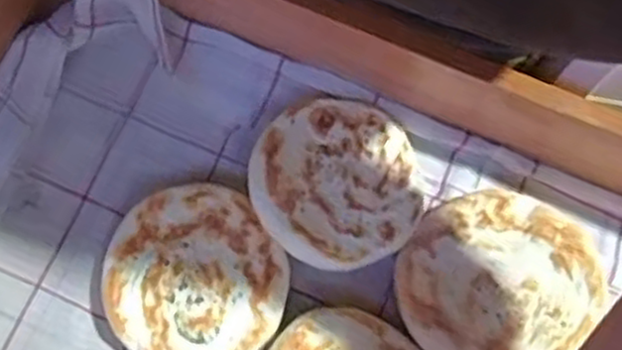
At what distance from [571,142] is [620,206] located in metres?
0.055

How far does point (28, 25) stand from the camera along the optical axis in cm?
52.7

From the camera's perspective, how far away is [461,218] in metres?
0.531

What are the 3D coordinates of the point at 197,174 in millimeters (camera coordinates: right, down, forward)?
(-84, -1, 540)

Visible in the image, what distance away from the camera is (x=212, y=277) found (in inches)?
19.61

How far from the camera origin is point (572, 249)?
1.687 ft

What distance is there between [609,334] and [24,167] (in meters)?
0.376

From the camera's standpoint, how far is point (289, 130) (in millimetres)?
520

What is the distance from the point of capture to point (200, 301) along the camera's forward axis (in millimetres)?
492

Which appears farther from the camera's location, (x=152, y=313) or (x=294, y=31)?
(x=294, y=31)

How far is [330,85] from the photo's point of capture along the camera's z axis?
0.553 meters

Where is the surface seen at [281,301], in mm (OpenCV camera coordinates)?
(-22, 83, 499)

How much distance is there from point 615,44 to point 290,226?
255mm

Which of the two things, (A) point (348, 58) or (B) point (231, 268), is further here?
(A) point (348, 58)

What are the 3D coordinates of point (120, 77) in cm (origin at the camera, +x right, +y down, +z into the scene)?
(-14.3, -7.3, 54.3)

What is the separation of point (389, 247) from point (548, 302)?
0.102 m

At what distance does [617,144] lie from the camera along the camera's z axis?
0.565 meters

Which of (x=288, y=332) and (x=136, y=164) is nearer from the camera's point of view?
(x=288, y=332)

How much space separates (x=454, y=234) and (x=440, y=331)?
6.7cm

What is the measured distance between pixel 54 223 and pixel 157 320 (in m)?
0.106

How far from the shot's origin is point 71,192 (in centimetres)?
52.0
